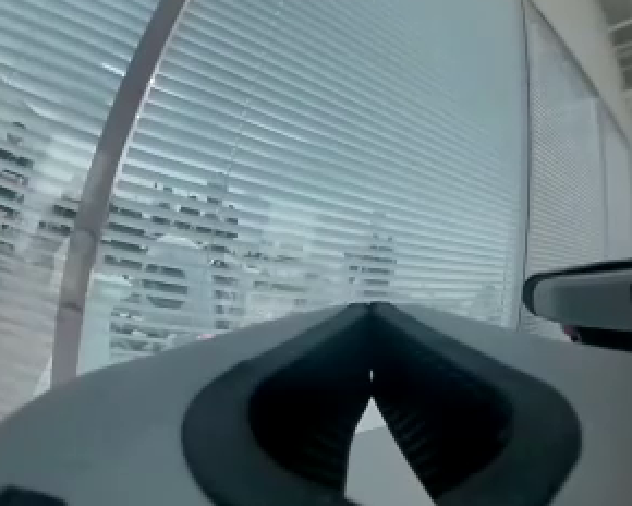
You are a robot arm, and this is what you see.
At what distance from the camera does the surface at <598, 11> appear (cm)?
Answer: About 160.6 centimeters.
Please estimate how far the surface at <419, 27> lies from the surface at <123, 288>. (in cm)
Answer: Approximately 80.8 centimeters.
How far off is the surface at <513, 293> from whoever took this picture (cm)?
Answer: Looks like 92.3 centimeters.
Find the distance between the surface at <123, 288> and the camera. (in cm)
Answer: About 44.0 centimeters from the camera.
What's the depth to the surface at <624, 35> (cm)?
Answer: It's 172.4 centimeters away.
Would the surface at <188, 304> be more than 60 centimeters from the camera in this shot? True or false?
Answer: false
